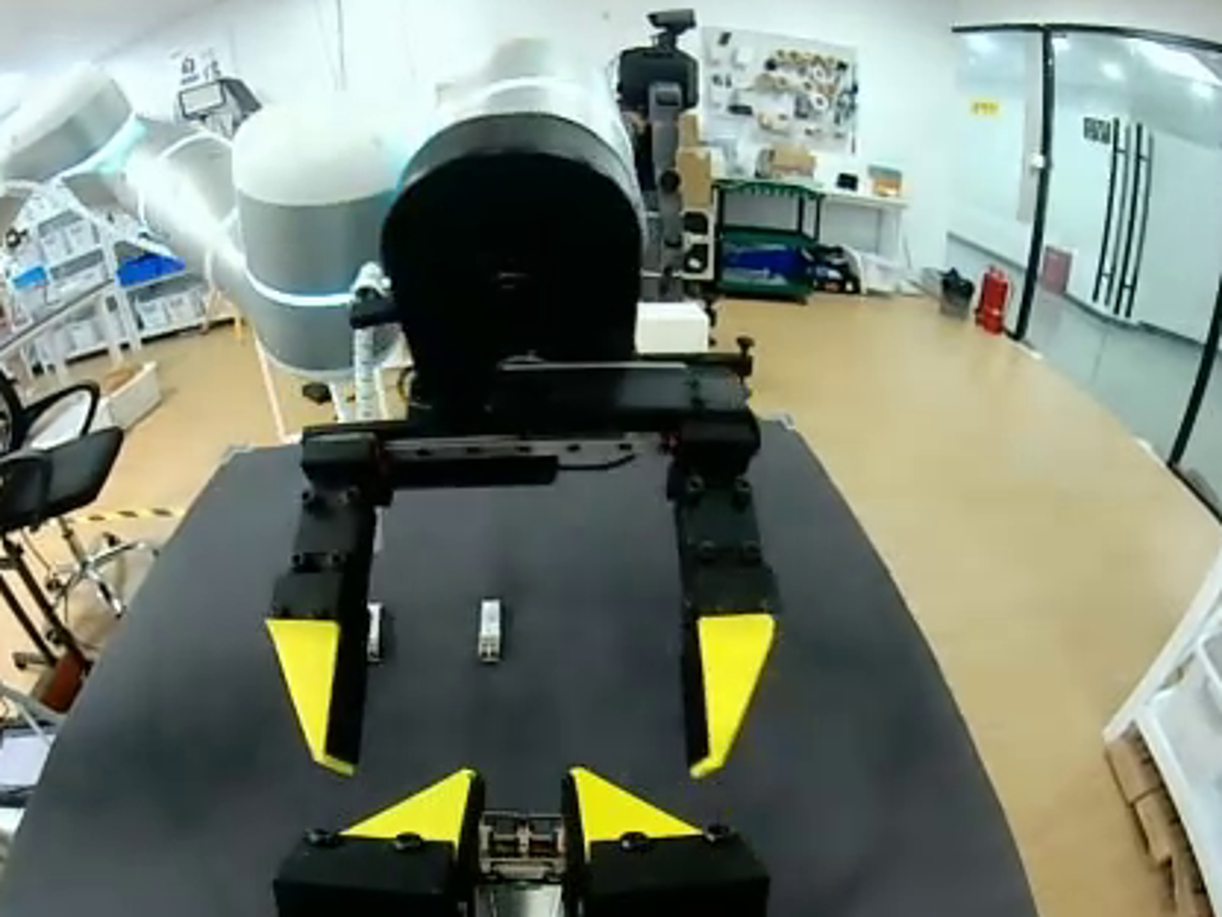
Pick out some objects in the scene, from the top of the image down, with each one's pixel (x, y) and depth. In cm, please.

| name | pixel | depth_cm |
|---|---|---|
| cardboard box | [782, 160] | 323.4 |
| cardboard box | [694, 166] | 267.9 |
| red fire extinguisher | [991, 310] | 318.7 |

